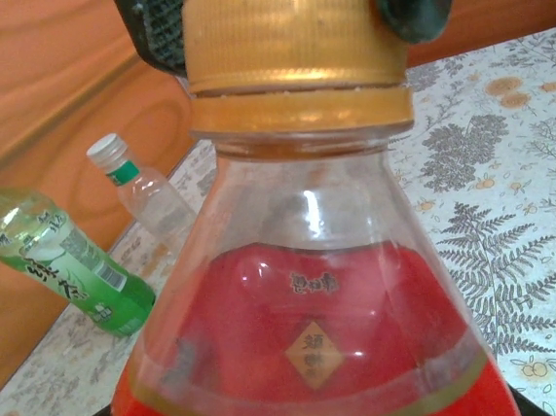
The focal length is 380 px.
Grasp planning: width of the white cap, in cm?
About 4.0 cm.
Estimate the distance from the camera to the small bottle at [148, 195]. I need it in cm.
About 44.6 cm.
Give me the range from the camera to the white cap. I need it in cm.
About 41.1 cm.
